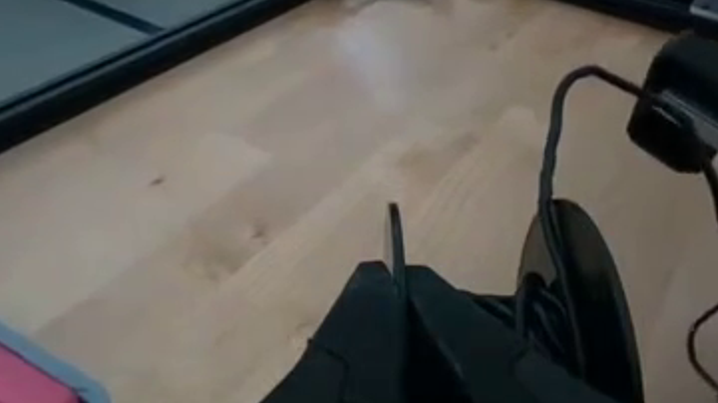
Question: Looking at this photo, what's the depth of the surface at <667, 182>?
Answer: about 38.9 cm

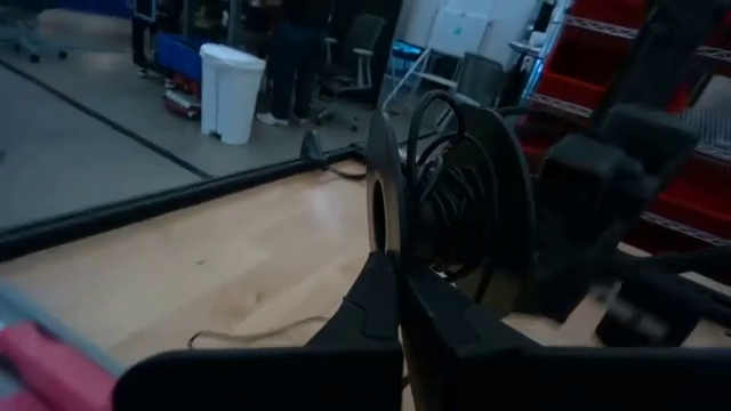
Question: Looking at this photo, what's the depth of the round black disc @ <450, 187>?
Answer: about 12.6 cm

